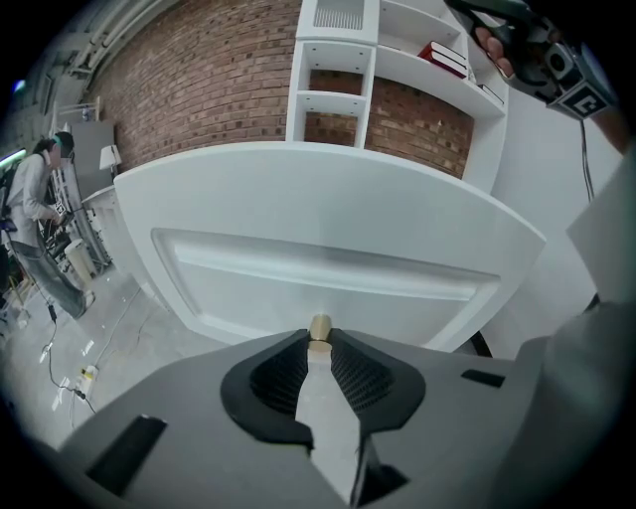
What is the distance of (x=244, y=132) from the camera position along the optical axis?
70.4cm

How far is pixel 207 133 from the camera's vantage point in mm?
689

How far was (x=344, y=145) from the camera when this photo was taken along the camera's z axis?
0.720 m

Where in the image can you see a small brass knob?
(319, 325)

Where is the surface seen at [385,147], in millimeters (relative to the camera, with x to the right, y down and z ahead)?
(381, -607, 701)

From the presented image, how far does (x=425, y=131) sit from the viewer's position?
60.7cm

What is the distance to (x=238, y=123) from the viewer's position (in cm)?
67.0

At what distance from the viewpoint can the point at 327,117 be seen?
644mm

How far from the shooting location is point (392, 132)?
25.58 inches

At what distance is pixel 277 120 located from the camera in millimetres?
669
